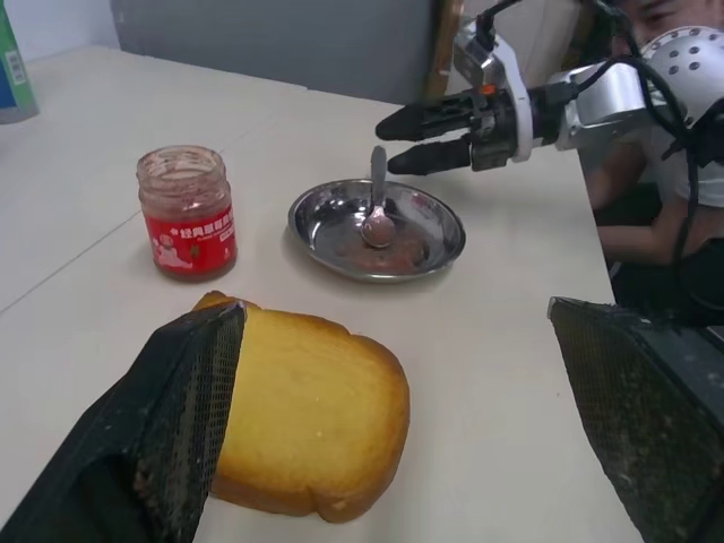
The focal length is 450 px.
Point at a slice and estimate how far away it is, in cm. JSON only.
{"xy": [306, 417], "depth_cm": 21.7}
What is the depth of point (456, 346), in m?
0.293
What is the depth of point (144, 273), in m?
0.321
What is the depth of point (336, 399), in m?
0.227
